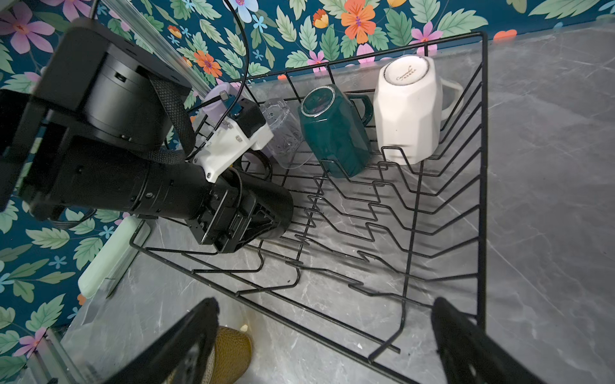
> State whether the fingertips appear to the right or left of the white faceted mug at <411, 114> in the image.
left
> If the gripper wants to steer clear of the teal mug at <334, 124>, which way should it move laterally?
left
